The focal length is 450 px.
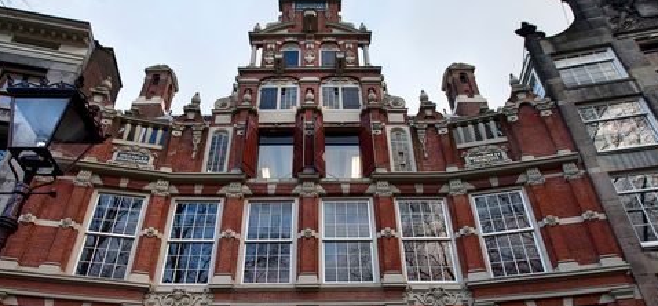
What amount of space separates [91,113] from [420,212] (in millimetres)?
10733

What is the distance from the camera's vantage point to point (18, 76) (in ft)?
54.5

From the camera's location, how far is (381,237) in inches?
527

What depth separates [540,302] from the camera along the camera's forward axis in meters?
11.9

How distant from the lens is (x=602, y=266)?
1203 cm

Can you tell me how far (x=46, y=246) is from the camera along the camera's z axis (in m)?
12.5

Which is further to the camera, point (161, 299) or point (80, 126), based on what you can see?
point (161, 299)

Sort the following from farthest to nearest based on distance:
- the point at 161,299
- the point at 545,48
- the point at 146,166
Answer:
the point at 545,48 → the point at 146,166 → the point at 161,299

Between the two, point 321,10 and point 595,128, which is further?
point 321,10

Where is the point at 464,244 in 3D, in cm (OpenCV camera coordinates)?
(395, 268, 1325)

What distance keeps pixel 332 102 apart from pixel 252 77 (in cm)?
337

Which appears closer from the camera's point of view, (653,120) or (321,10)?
(653,120)

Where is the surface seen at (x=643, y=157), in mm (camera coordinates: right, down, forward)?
(9684, 164, 14262)

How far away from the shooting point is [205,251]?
13.4m

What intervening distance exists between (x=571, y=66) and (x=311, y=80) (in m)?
9.95

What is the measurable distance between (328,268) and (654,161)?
34.3 ft

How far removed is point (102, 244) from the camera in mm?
13079

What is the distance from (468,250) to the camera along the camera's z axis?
1311 centimetres

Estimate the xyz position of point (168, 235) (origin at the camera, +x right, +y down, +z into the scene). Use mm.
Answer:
(-4884, 2495, 13594)

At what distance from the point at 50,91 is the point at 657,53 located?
2048 cm

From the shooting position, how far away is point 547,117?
15.8 meters

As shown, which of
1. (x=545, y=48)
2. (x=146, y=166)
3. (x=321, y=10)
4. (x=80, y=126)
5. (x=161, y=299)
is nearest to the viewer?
(x=80, y=126)

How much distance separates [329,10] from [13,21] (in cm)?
1301
